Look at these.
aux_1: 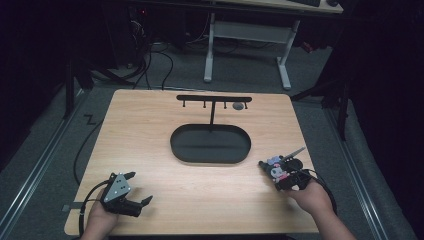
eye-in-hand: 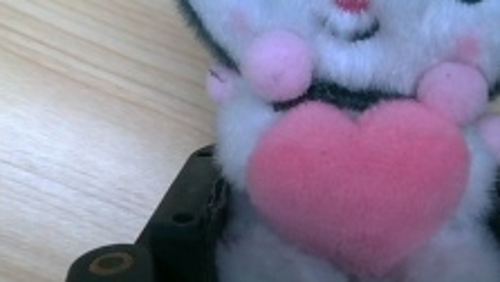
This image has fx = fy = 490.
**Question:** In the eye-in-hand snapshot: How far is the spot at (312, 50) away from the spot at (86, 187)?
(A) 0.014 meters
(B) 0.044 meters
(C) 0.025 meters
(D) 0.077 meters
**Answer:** D

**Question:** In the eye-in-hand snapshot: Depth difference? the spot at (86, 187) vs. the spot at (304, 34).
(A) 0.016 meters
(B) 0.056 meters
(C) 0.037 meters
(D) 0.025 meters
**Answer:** B

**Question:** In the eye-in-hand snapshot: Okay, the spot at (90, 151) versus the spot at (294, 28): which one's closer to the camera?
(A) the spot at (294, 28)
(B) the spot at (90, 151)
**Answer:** A

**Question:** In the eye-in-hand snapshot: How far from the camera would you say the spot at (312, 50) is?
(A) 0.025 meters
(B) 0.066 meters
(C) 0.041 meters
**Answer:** B

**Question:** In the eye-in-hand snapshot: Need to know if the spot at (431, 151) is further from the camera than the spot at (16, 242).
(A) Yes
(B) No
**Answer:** B

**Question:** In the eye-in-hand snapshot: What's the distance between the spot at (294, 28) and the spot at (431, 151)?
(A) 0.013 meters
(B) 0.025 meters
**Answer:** B

